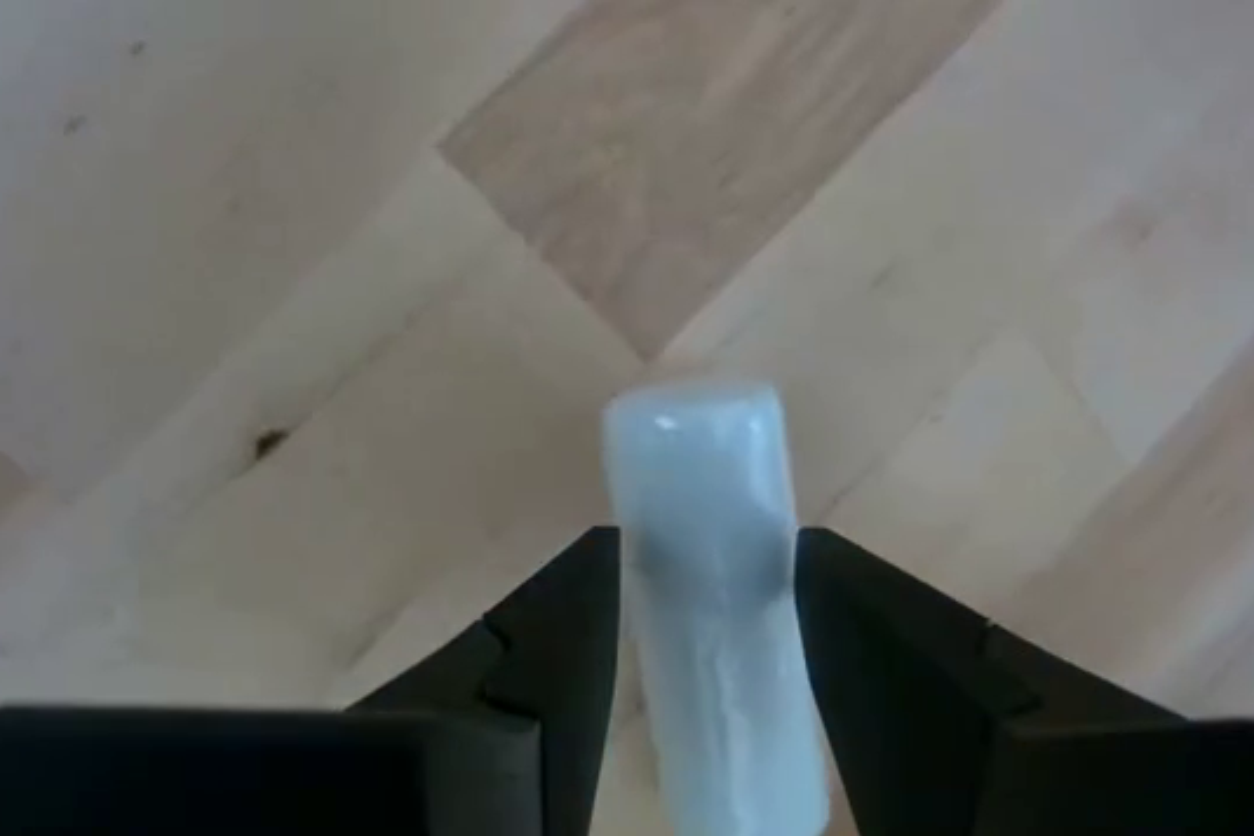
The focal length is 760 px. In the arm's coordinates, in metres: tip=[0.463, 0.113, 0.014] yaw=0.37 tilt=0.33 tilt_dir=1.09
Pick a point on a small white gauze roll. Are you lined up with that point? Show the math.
Small white gauze roll: at (693, 470)
Going straight down, the gripper lands at: (698, 546)
Error right in the image ≈ -0.001 m
Error up in the image ≈ 0.011 m
Image right, in the arm's axes = (cos(yaw), sin(yaw)) = (cos(0.37), sin(0.37)) = (0.932, 0.362)
Image up, in the arm's axes = (-sin(yaw), cos(yaw)) = (-0.362, 0.932)
Move = error right * image right + error up * image up = -0.001 * (0.932, 0.362) + 0.011 * (-0.362, 0.932) = (-0.005, 0.010) m
Target = tip + move = (0.463, 0.113) + (-0.005, 0.010) = (0.458, 0.123) m
Distance to move = sqrt((-0.005)^2 + 0.010^2) = 0.011 m
Lined up (within 0.02 m)? 0.011 < 0.02, so yes
